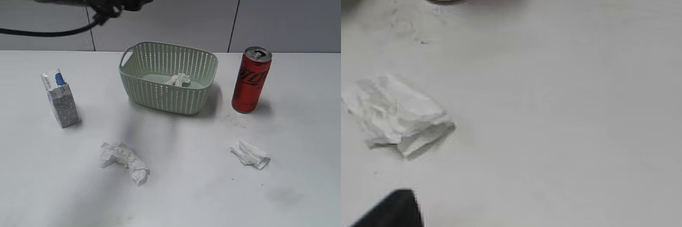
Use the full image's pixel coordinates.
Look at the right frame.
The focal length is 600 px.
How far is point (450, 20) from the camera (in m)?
0.445
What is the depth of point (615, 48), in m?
0.424
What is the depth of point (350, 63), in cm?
42.1
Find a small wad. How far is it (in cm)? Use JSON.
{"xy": [394, 114], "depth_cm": 37.9}
